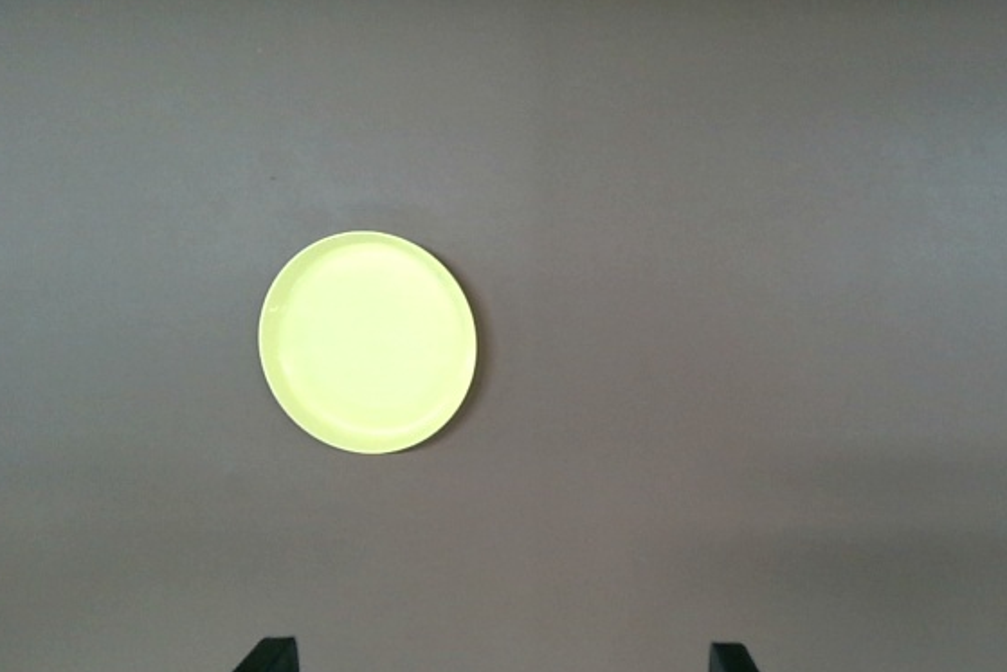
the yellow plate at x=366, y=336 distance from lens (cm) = 59.4
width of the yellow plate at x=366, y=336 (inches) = 7.2
